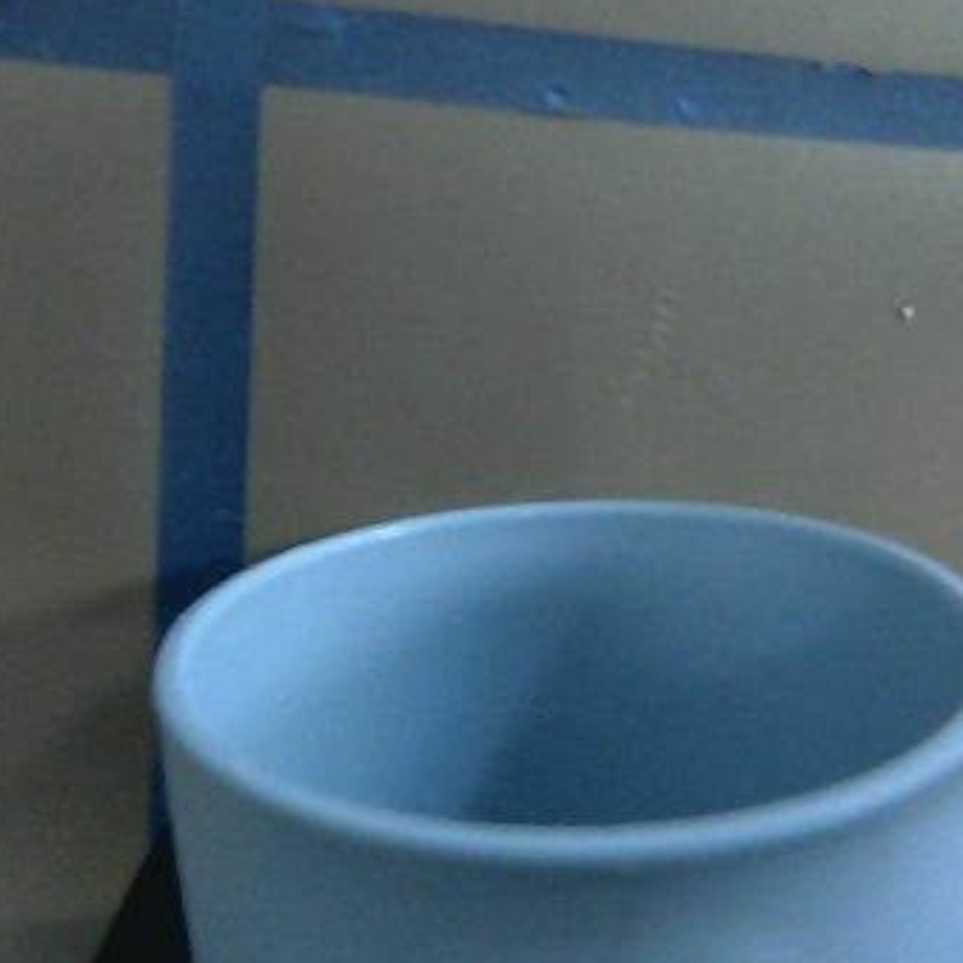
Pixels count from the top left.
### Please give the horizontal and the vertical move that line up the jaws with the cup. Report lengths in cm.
0.4 cm to the right, then 1.0 cm up

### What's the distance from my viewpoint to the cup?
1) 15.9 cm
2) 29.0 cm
1

